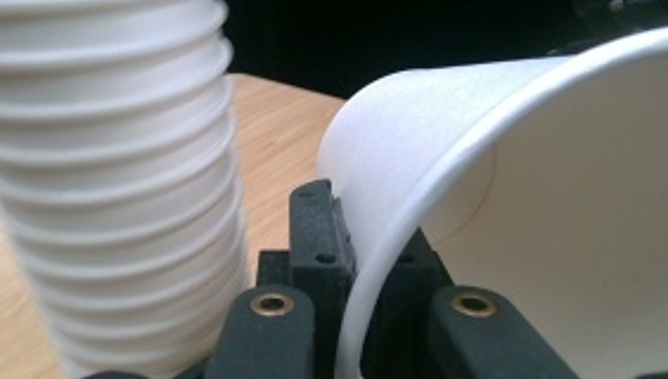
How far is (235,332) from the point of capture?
0.218 feet

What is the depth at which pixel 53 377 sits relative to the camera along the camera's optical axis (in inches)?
10.60

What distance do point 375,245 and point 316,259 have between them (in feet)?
0.035

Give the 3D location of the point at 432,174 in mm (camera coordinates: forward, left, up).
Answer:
(76, -14, 2)

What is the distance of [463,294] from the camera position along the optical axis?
78 mm

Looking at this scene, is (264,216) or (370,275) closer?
(370,275)

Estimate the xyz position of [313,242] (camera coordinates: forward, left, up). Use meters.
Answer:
(0.088, 0.004, -0.009)

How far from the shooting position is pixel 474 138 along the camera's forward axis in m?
0.075

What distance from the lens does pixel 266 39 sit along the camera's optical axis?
1.528 m

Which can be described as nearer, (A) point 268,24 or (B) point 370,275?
(B) point 370,275

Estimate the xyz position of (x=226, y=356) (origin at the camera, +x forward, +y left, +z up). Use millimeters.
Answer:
(62, 13, -21)

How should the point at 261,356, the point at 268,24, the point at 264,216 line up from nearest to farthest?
the point at 261,356
the point at 264,216
the point at 268,24

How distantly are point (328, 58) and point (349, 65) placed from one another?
0.070 metres

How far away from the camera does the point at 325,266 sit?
3.16 inches

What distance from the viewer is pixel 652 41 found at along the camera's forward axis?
0.256 feet

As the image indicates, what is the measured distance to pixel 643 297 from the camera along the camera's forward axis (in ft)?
0.500

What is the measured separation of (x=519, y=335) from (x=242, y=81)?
2.071 feet

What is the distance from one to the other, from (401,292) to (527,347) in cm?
2.0

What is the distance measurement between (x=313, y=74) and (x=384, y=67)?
0.234 metres

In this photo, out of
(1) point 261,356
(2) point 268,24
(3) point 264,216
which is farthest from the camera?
(2) point 268,24

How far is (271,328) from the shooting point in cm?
6.8

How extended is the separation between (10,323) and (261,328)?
30.8 cm
